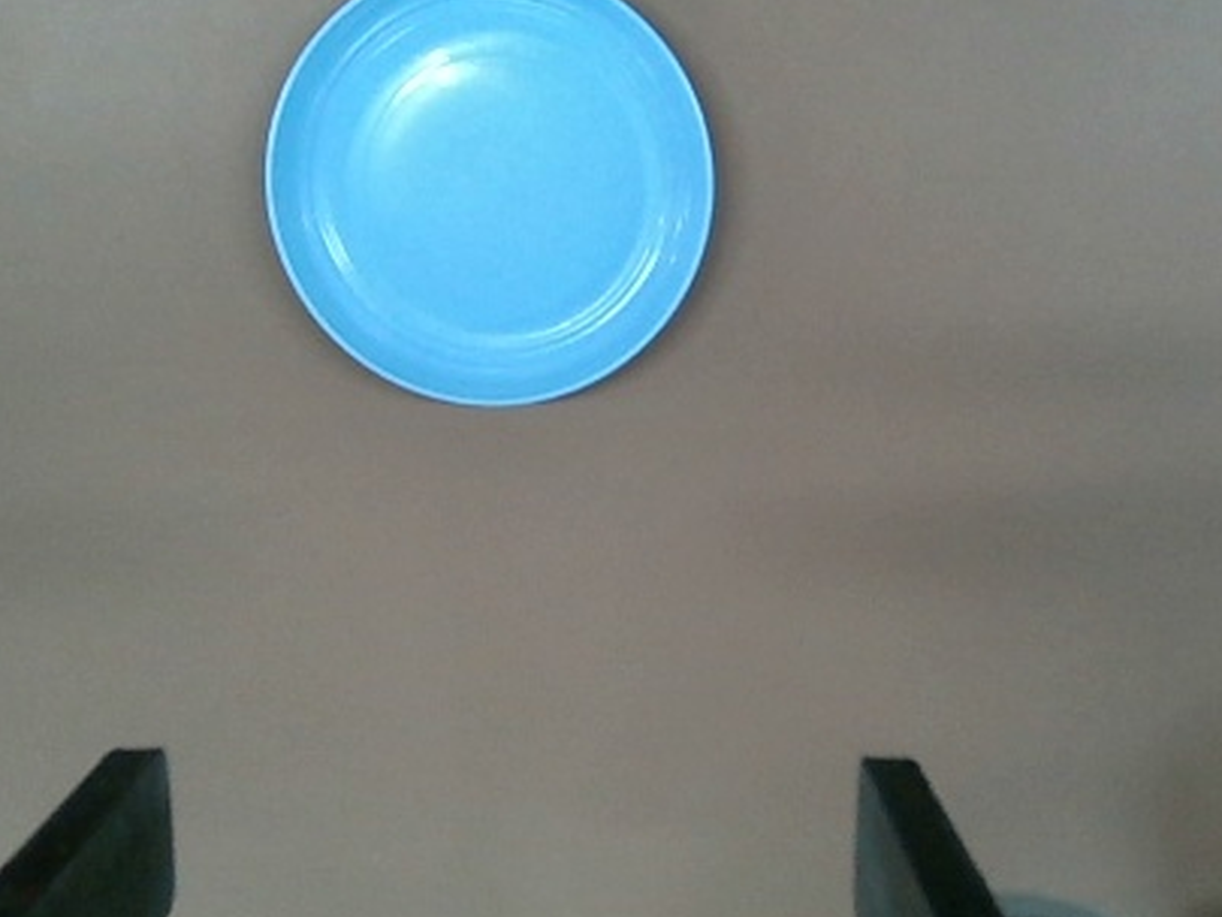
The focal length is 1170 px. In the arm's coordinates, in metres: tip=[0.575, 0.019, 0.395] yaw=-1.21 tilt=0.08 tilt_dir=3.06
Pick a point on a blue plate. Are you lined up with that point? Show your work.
Blue plate: pixel (490, 173)
Where the gripper would land: (597, 337)
Error right in the image ~ -0.049 m
Error up in the image ~ 0.075 m
Image right, in the arm's axes = (cos(yaw), sin(yaw)) = (cos(-1.21), sin(-1.21)) = (0.353, -0.936)
Image up, in the arm's axes = (-sin(yaw), cos(yaw)) = (0.936, 0.353)
Move = error right * image right + error up * image up = -0.049 * (0.353, -0.936) + 0.075 * (0.936, 0.353) = (0.053, 0.072) m
Goal = tip + move = (0.575, 0.019) + (0.053, 0.072) = (0.628, 0.091) m
Length of the move = sqrt(0.053**2 + 0.072**2) = 0.089 m
Lined up (within 0.02 m)? 0.089 >= 0.02, so no
